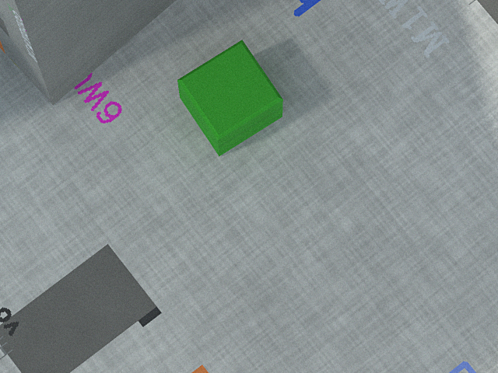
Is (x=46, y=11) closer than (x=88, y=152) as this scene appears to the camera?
Yes

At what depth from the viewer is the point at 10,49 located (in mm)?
846

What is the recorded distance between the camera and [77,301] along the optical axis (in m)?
0.846

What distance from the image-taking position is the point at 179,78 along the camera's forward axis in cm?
84.0

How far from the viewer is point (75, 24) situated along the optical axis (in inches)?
31.61

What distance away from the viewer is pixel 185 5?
87.8cm

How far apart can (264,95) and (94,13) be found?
81 millimetres

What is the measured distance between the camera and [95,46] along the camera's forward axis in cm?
84.4

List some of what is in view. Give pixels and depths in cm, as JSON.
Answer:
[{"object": "block", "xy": [230, 98], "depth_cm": 83.6}]

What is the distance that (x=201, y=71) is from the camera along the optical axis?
33.04 inches

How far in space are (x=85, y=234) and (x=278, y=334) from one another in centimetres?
9.4

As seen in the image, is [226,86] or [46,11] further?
[226,86]

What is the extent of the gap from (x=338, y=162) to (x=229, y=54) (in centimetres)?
6.9

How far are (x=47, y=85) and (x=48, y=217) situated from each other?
59mm

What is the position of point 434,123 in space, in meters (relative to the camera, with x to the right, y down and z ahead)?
(0.081, -0.027, 0.864)

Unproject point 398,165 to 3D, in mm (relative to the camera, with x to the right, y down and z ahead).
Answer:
(65, -9, 859)

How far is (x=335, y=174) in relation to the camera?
2.816 feet
